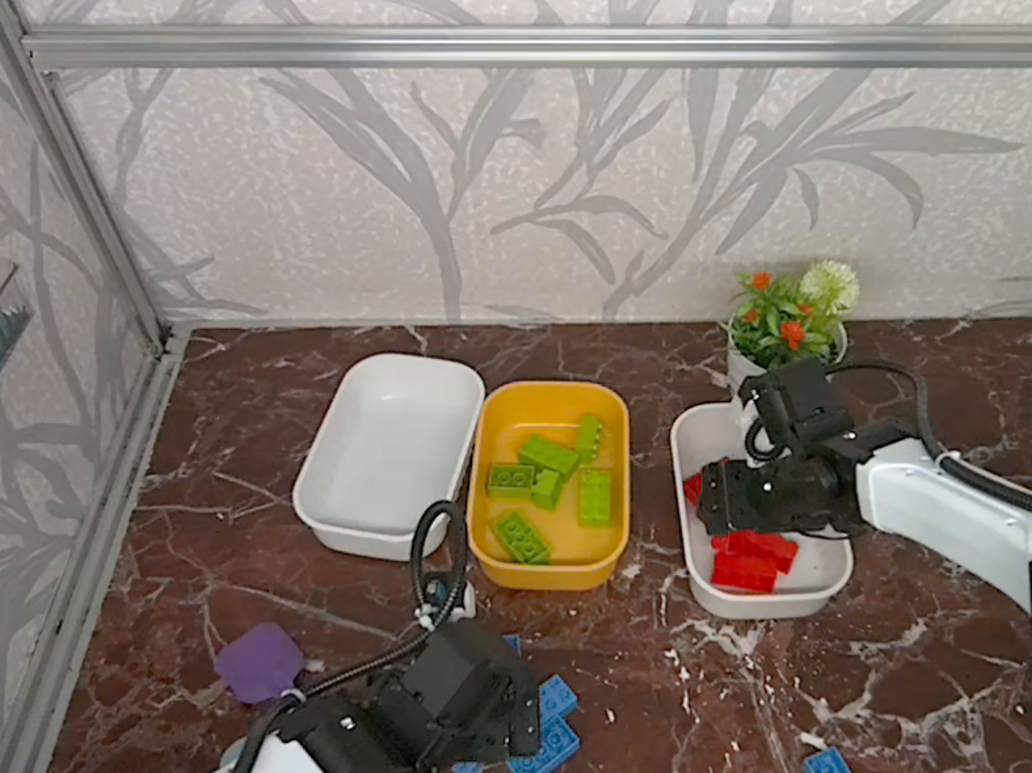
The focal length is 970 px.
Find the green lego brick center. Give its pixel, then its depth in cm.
(525, 543), 100.2 cm
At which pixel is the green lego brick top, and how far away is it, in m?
(560, 456), 1.082 m
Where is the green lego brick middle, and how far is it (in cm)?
(597, 507), 103.3 cm
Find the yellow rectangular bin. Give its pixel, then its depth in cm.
(551, 512), 104.8 cm
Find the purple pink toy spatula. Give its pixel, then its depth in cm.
(262, 663), 94.1 cm
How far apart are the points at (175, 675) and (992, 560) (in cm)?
74.6
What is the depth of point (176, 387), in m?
1.178
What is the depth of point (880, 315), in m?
1.270
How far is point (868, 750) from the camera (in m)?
0.891
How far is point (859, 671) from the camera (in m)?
0.943
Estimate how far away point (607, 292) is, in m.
1.238
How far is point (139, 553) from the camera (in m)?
1.025
